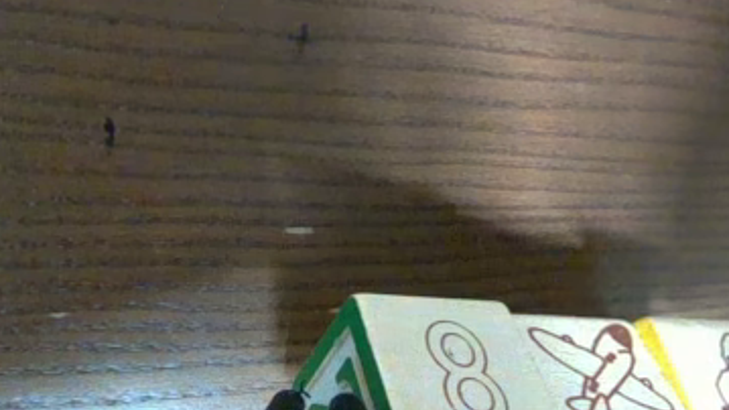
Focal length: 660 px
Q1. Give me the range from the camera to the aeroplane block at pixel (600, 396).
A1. 11.4 centimetres

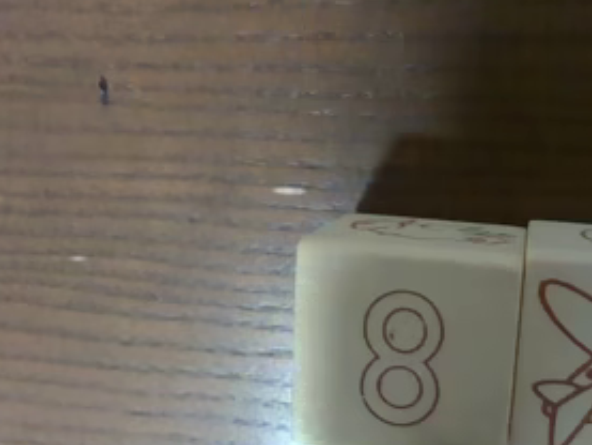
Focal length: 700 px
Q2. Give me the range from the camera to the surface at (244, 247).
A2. 13.0 centimetres

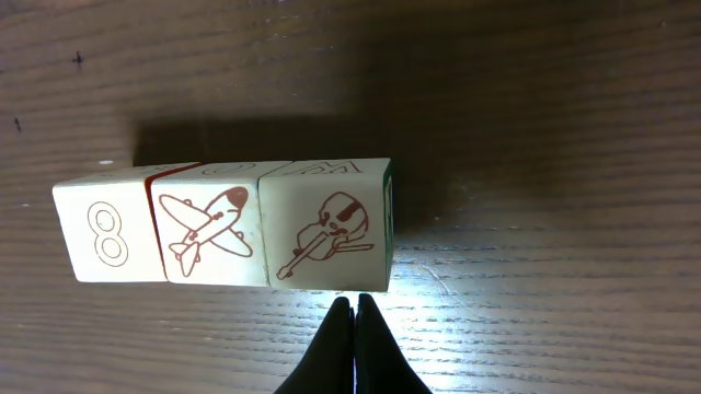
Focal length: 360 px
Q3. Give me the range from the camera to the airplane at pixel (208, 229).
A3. 9.1 centimetres

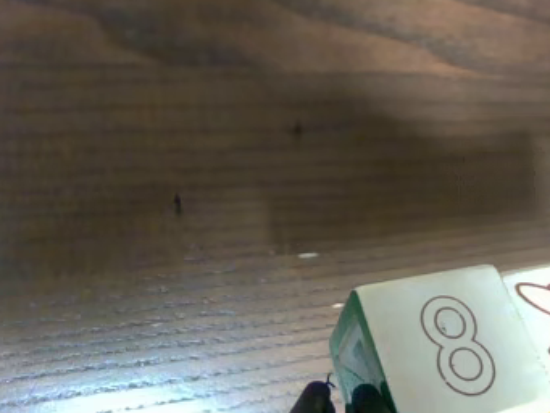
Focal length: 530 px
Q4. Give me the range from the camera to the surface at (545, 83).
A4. 17.0 centimetres

